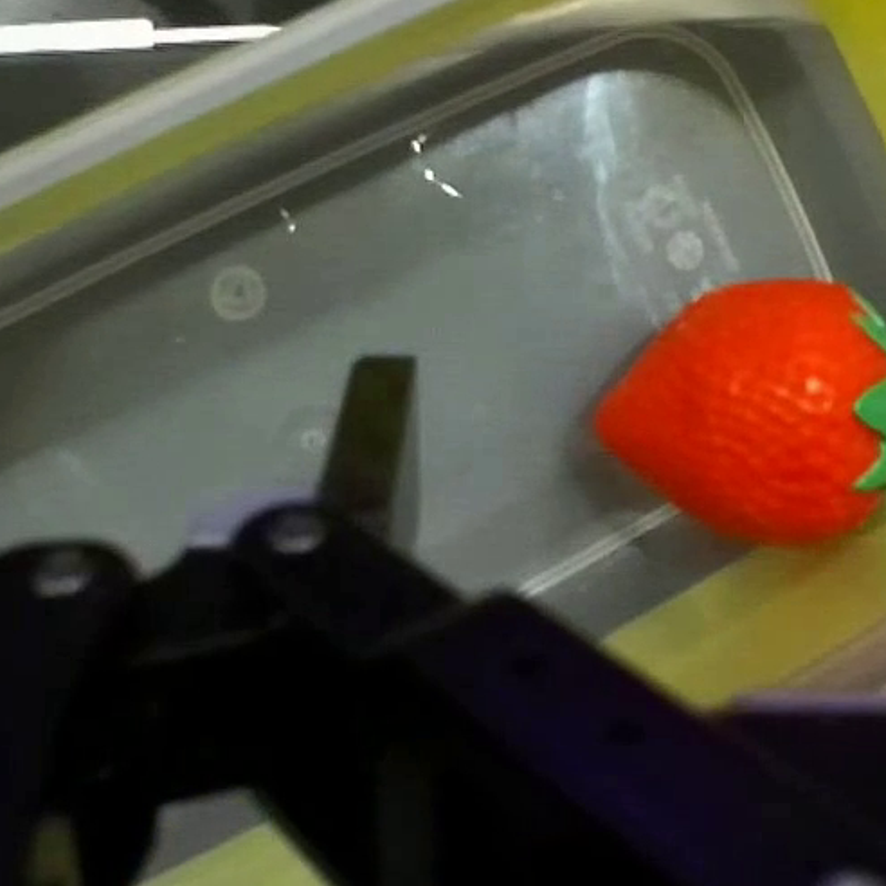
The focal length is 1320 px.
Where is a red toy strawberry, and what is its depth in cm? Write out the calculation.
Position in the image: (757, 413)
Opposite edges: (687, 514), (868, 303)
Apparent size = sqrt((868 - 687)^2 + (514 - 303)^2) = 278 px
Real size: about 4.3 cm
Depth = focal length * real size / apparent size = 1320 * 4.3 / 278 = 20.4 cm
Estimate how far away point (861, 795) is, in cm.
8.5
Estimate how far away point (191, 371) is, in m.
0.22
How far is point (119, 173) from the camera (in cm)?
19.2
